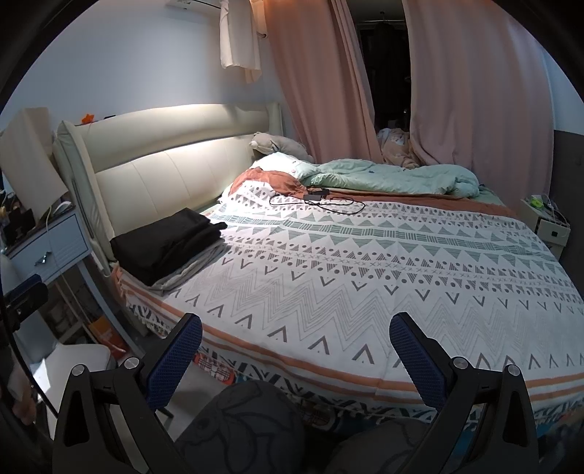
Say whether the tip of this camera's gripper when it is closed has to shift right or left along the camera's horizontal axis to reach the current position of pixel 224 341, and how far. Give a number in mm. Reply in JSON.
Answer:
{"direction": "left", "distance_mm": 145}

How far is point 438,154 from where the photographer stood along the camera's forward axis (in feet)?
4.42

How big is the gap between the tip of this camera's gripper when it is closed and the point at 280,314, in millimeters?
346

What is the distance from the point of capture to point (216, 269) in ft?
2.06

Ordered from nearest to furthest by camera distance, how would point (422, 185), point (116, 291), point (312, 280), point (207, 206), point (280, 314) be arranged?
point (280, 314) < point (312, 280) < point (116, 291) < point (422, 185) < point (207, 206)

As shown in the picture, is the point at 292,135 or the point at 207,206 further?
the point at 292,135

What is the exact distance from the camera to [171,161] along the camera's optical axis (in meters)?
1.10

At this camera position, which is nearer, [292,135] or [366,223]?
[366,223]

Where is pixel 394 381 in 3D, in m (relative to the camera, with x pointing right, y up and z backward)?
(0.159, -0.210, -0.289)

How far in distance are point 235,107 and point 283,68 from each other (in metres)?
0.63

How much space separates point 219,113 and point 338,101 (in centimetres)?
95.2

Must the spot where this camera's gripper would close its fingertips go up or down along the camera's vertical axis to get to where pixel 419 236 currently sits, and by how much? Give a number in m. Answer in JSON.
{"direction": "up", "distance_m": 0.085}

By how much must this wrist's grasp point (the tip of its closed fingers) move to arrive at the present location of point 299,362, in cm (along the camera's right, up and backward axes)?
(0.5, -16.0, -23.0)

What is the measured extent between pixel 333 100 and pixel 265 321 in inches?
71.53

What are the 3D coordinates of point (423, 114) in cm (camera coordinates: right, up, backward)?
(97.2, 103.6, -127.4)

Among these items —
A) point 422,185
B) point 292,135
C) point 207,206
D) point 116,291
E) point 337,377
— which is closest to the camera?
point 337,377

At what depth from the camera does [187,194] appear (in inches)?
48.87

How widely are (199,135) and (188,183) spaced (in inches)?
14.82

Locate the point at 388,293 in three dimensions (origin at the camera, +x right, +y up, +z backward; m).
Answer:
(0.212, -0.098, -0.475)

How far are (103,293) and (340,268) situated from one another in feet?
3.70

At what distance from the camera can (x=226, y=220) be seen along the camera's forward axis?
3.249 feet

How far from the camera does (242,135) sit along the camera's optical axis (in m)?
1.58

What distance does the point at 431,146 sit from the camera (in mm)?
1365

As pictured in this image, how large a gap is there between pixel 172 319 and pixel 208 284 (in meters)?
0.14

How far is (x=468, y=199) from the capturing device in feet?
3.32

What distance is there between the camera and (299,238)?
0.76m
